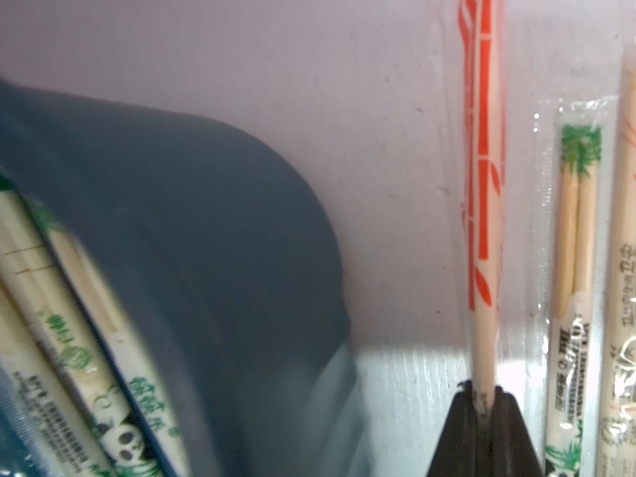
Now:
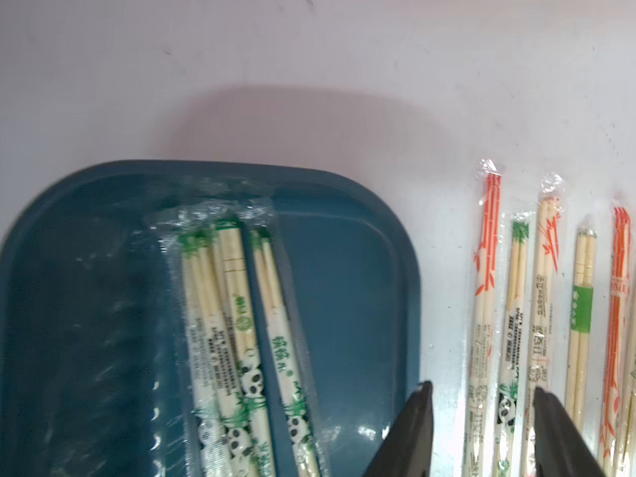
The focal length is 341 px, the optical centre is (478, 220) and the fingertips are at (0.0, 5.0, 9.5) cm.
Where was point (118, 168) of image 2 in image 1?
out of view
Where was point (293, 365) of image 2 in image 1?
[174, 421]
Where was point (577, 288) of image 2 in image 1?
out of view
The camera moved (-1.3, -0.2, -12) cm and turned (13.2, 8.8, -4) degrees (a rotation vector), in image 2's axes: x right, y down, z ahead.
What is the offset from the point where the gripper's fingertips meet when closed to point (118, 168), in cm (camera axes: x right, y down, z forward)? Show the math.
Match in image 1: out of view, so can't triangulate
Estimated depth ≈ 15.8 cm
Right of the camera ≈ -16.8 cm
Down from the camera ≈ -2.3 cm
From the fingertips = (right, down, depth) - fingertips = (-16.8, -2.3, 15.8) - (0.0, 5.0, 9.5) = (-16.8, -7.3, 6.3) cm
Is that point where the fingertips would close? no
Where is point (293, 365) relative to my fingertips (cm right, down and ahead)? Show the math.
Match in image 1: (174, 421)
Lens distortion: small
Without the rotation = (174, 421) rotated by (-13.2, -8.8, 4) degrees = (-45, 571)
Parallax in x = -45 - 293 = -338 px
Pixels from centre = -45 - 478 = -523 px
Depth = (focal length * move right - pixels from centre * move ahead) / parallax = (341 * (-1.3) - (-523) * (-12)) / (-338) = (-443.3 - 6276) / (-338) = -6719.3 / (-338) = 19.9 cm
Right of the camera ≈ -10.9 cm
Down from the camera ≈ 7.9 cm
From the fingertips = (right, down, depth) - fingertips = (-10.9, 7.9, 19.9) - (0.0, 5.0, 9.5) = (-10.9, 2.9, 10.4) cm
Is that point where the fingertips would close? no
